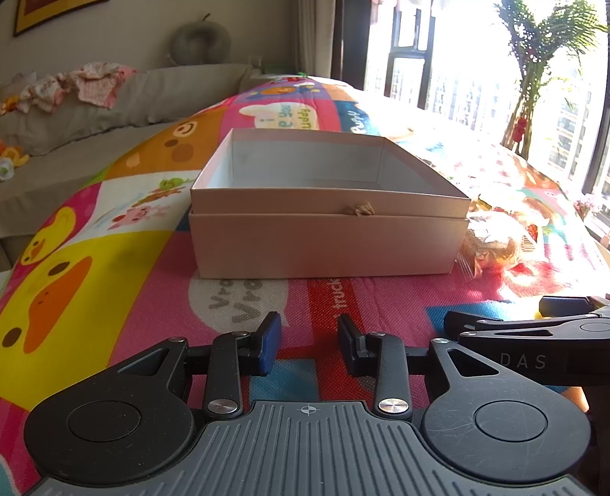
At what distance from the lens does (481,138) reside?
1.716 ft

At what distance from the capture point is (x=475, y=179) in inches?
17.64

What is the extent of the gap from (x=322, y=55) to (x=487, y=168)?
94.0 centimetres

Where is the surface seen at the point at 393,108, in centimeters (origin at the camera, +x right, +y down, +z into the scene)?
(18.3, -29.0, 52.9)

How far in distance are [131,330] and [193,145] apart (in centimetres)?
34.9

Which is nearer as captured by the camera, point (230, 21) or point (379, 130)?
point (379, 130)

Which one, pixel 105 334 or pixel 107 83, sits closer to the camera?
pixel 105 334

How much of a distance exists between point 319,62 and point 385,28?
9.014ft

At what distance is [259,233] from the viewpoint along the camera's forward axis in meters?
0.181

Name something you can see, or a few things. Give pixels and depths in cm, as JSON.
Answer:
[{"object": "grey sofa", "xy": [115, 112], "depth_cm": 103.6}]

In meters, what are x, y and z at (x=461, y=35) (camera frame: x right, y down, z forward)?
(1.497, -2.059, 1.920)

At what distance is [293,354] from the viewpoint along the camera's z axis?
6.01 inches

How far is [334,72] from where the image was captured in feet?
3.586

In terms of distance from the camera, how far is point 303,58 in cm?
112.2

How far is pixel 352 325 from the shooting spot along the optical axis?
0.121 m

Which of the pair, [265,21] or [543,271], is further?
[265,21]

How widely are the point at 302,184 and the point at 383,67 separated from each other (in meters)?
3.739

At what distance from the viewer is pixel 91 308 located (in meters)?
0.157
